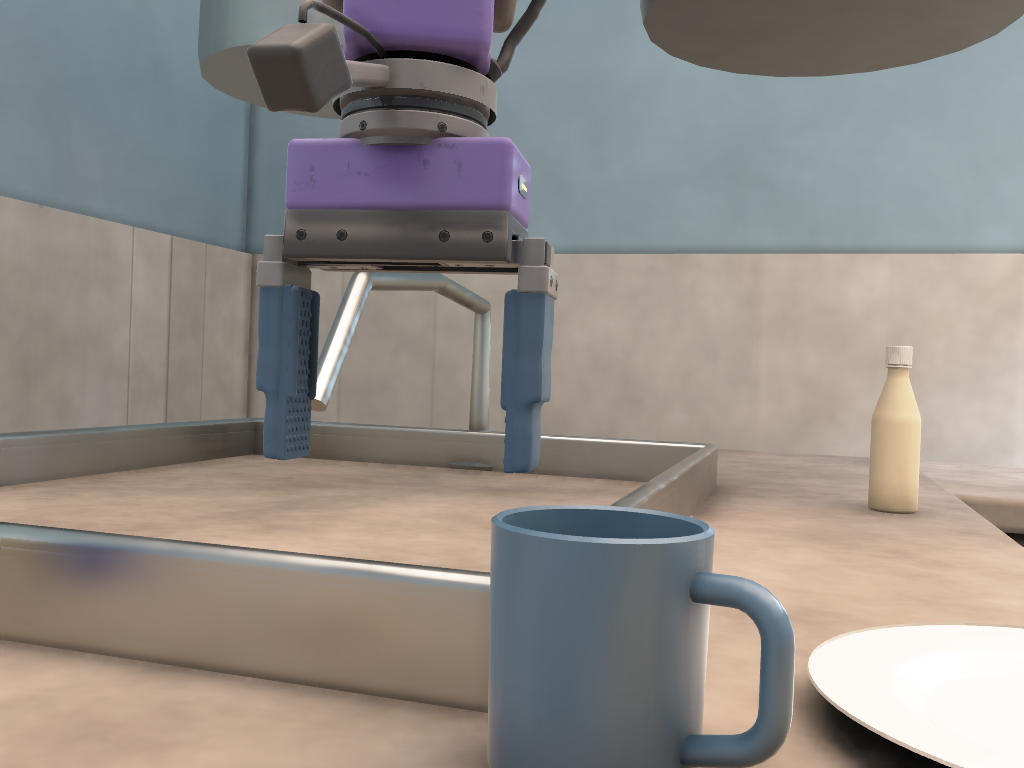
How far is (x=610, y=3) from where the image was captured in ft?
8.471

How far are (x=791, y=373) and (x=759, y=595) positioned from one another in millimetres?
2198

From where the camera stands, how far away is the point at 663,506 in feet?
2.755

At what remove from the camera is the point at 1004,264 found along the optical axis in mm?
2273

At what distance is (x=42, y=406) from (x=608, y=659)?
6.881 feet

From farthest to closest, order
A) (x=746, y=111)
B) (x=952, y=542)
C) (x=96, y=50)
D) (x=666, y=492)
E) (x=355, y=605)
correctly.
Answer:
(x=746, y=111) > (x=96, y=50) > (x=952, y=542) > (x=666, y=492) > (x=355, y=605)

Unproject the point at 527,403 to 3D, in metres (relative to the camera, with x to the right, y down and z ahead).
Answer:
(0.006, 0.008, 0.384)

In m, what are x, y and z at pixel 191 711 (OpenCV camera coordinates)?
(-0.138, 0.141, 0.408)

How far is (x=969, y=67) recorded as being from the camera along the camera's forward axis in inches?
91.28

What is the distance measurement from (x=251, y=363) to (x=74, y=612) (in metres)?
2.472

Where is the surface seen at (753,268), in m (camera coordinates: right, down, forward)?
(0.623, -0.298, 2.446)

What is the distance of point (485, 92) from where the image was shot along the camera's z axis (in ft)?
1.284

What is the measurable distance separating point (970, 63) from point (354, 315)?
1.954 meters

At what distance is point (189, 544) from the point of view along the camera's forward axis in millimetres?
472

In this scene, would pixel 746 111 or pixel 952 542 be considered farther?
pixel 746 111

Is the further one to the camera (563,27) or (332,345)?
(563,27)

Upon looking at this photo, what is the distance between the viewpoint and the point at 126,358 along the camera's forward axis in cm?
237.2

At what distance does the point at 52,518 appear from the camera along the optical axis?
877 millimetres

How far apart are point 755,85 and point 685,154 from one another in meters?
0.246

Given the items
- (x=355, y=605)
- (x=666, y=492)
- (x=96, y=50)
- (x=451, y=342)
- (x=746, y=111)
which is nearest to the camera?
(x=355, y=605)

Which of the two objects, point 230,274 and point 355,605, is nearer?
point 355,605

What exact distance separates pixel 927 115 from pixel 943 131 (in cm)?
5.6

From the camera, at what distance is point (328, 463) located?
4.799 ft
